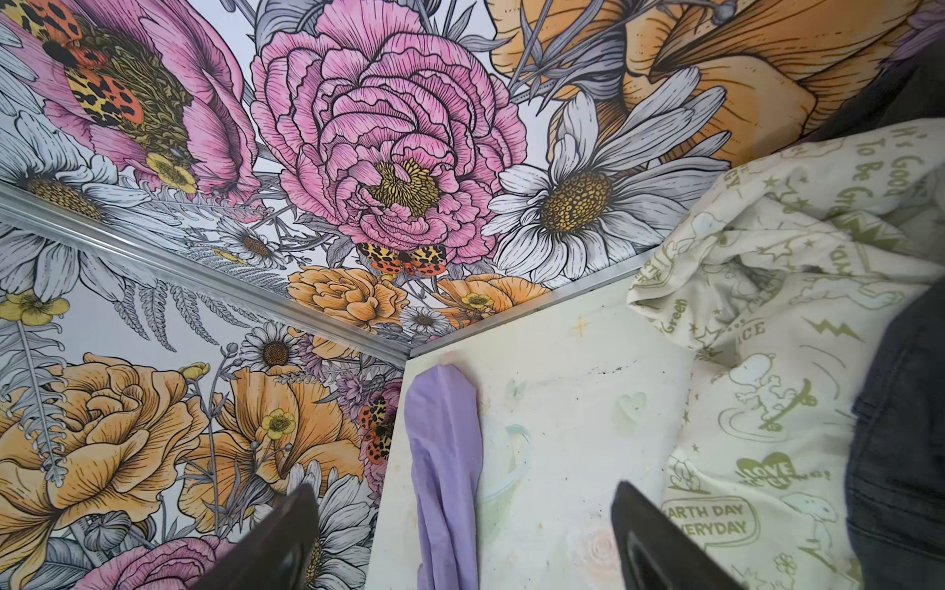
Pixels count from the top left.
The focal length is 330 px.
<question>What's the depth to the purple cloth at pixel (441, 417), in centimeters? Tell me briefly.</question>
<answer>61.9cm from the camera.</answer>
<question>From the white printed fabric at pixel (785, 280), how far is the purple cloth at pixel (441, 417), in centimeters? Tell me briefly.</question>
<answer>50.8cm or so.</answer>
